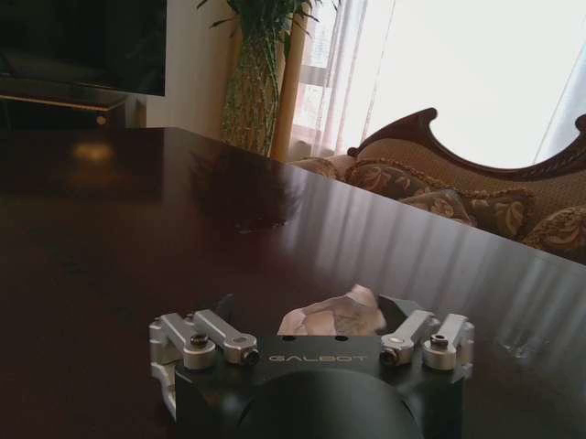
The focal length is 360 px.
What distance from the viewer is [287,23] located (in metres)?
1.898

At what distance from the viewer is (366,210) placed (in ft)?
1.413

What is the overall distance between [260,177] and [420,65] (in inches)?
78.59

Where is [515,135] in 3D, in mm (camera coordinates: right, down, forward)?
(1214, -466, 1911)

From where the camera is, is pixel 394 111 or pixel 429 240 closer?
pixel 429 240

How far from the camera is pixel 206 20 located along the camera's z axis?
8.128 feet

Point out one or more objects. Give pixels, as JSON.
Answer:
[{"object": "white paper wad", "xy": [334, 315]}]

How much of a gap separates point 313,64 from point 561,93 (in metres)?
1.503

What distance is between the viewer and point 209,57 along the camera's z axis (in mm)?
2603

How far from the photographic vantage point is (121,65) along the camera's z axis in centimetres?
202.1

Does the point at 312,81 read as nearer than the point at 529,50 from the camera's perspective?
No

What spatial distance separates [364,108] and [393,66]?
0.992ft

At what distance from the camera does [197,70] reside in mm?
2569

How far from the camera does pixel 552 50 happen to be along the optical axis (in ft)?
5.737

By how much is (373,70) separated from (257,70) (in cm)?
77.5

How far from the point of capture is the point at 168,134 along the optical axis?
65.6 centimetres

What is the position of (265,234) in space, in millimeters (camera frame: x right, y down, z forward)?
(-22, 11, 334)

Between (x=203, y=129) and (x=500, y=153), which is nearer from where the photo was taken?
(x=500, y=153)
